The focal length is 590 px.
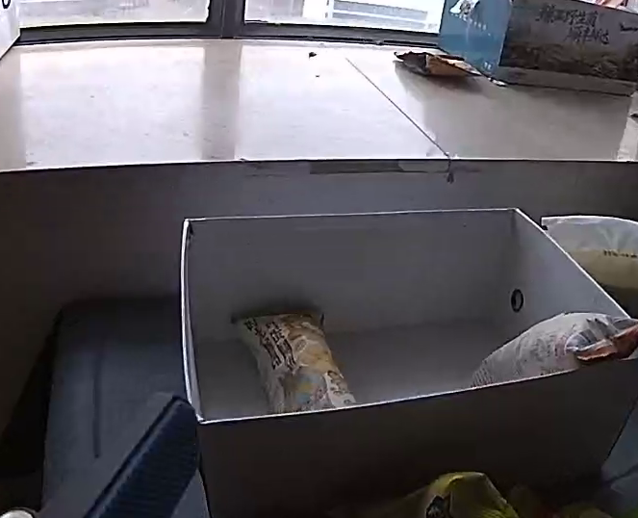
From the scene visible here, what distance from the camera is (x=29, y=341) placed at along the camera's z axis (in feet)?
1.824

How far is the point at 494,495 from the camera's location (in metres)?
0.291

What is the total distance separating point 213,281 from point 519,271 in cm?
26.5

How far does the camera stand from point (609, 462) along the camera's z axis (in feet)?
1.319

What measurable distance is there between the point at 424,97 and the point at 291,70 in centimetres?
19.6

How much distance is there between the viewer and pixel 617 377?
33.7 cm

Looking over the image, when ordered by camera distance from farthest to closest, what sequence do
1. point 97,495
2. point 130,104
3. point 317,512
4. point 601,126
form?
point 601,126
point 130,104
point 317,512
point 97,495

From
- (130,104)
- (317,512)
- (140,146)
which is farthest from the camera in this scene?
(130,104)

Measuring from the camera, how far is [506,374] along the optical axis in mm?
388

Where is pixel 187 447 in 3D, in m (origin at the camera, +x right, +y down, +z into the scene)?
(-0.027, 0.036, 0.111)

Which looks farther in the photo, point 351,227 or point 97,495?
point 351,227

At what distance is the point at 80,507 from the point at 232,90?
676mm

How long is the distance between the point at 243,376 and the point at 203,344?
51 mm

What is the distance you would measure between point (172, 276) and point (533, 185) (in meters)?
0.387

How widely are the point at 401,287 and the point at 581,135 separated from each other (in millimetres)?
359

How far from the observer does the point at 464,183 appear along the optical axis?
58.8cm

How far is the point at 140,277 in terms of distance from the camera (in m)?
0.552

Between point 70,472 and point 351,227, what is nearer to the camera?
point 70,472

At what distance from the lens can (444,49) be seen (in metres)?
1.021

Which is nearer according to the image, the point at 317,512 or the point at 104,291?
the point at 317,512

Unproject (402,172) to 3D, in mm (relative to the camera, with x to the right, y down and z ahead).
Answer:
(80, -83, 564)

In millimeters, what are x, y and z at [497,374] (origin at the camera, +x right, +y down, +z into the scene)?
(124, 82, 398)

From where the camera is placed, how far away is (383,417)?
0.301 metres
